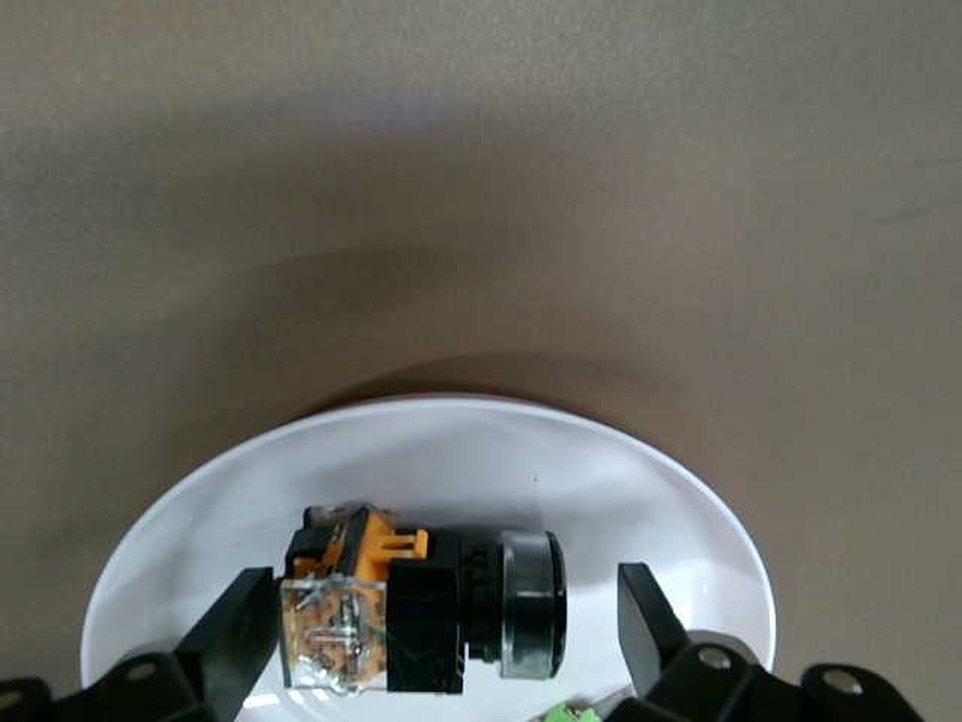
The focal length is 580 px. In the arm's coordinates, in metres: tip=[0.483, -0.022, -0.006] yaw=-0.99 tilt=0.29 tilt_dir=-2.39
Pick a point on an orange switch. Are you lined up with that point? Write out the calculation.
Orange switch: at (406, 608)
Where the gripper would land: (445, 575)
Error right in the picture ≈ -0.008 m
Error up in the picture ≈ 0.016 m (as if seen from straight overhead; perspective puts the point's pixel below the landing spot)
Picture right, in the arm's axes = (cos(yaw), sin(yaw)) = (cos(-0.99), sin(-0.99)) = (0.549, -0.836)
Picture up, in the arm's axes = (-sin(yaw), cos(yaw)) = (0.836, 0.549)
Move = error right × picture right + error up × picture up = -0.008 × (0.549, -0.836) + 0.016 × (0.836, 0.549) = (0.009, 0.015) m
Goal = tip + move = (0.483, -0.022) + (0.009, 0.015) = (0.492, -0.007) m
Distance to move = √(0.009² + 0.015²) = 0.017 m
Lined up (within 0.02 m)? 0.017 < 0.02, so yes
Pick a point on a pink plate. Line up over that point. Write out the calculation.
Pink plate: at (453, 450)
Where the gripper would land: (445, 575)
Error right in the picture ≈ 0.003 m
Error up in the picture ≈ 0.043 m
Picture right, in the arm's axes = (cos(yaw), sin(yaw)) = (cos(-0.99), sin(-0.99)) = (0.549, -0.836)
Picture up, in the arm's axes = (-sin(yaw), cos(yaw)) = (0.836, 0.549)
Move = error right × picture right + error up × picture up = 0.003 × (0.549, -0.836) + 0.043 × (0.836, 0.549) = (0.038, 0.021) m
Goal = tip + move = (0.483, -0.022) + (0.038, 0.021) = (0.521, -0.001) m
Distance to move = √(0.038² + 0.021²) = 0.043 m
Lined up before moving (within 0.02 m)? 0.043 ≥ 0.02, so no
